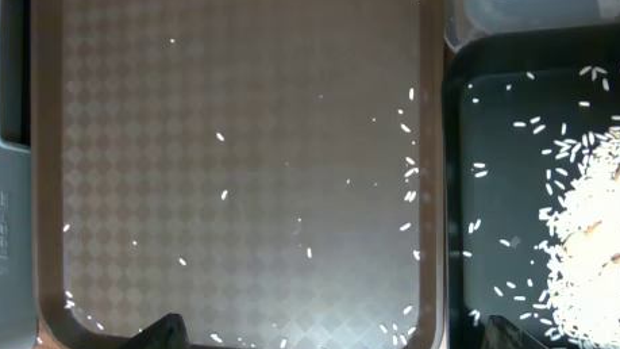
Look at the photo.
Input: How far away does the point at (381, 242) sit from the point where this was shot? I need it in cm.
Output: 27 centimeters
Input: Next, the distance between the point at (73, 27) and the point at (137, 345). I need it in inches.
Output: 13 inches
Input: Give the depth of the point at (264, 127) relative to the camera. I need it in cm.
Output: 30 centimeters
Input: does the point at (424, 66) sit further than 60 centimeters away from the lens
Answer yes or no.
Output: no
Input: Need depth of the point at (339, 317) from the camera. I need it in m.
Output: 0.28 meters
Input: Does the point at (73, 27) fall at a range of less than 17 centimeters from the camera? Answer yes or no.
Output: no
